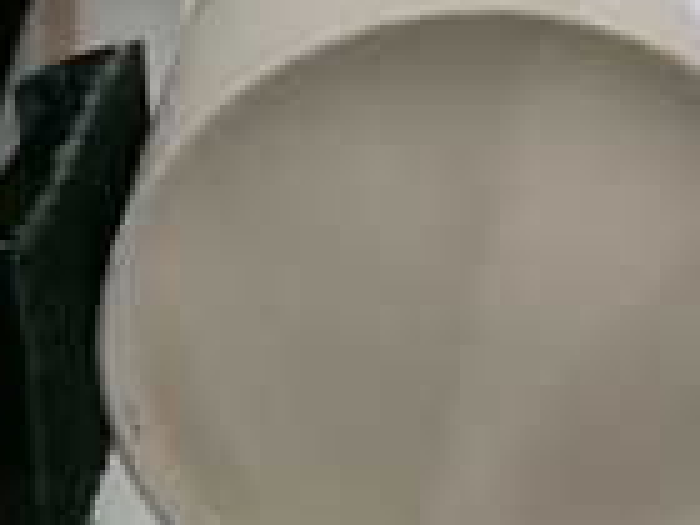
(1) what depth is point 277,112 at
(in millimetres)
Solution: Close to 72 millimetres.
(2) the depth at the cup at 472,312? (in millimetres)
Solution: Looks like 79 millimetres.
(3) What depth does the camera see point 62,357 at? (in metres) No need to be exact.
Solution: The camera is 0.08 metres from point 62,357.
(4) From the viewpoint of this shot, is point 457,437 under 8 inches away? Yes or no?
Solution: Yes
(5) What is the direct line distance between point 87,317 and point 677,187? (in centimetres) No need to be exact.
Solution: Approximately 5 centimetres.
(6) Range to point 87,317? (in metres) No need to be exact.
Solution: Its depth is about 0.09 metres.
